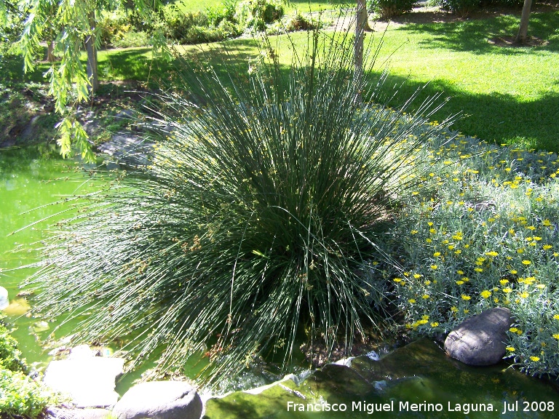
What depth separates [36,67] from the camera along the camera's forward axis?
11219 millimetres

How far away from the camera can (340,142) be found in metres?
3.61

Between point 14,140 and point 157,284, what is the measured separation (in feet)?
21.5

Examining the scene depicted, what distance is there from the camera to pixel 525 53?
9734 mm

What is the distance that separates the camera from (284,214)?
3.59 meters

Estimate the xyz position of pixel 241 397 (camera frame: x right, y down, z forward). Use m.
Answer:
(-0.21, 1.04, 2.96)

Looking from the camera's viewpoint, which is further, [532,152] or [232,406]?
[532,152]

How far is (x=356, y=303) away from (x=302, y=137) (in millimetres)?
1171

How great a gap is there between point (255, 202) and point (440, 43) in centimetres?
891

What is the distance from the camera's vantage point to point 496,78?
8406mm

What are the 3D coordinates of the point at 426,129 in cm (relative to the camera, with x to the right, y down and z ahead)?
(159, -87, 575)

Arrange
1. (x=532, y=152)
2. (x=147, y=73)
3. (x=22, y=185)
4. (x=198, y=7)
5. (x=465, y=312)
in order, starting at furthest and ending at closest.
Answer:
1. (x=198, y=7)
2. (x=147, y=73)
3. (x=22, y=185)
4. (x=532, y=152)
5. (x=465, y=312)

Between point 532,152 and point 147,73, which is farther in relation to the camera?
point 147,73

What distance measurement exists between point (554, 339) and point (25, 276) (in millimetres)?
4026

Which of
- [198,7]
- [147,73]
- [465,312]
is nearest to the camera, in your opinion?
[465,312]

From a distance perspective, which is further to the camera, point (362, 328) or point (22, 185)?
point (22, 185)

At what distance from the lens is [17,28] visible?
10711mm

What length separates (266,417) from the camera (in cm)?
285

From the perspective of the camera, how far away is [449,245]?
11.8ft

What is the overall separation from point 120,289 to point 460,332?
2.27 meters

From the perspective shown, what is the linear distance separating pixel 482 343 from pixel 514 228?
1.07m

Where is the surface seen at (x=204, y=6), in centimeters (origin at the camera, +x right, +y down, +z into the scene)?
(-230, -625, 1648)

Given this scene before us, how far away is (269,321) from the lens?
3.25 m
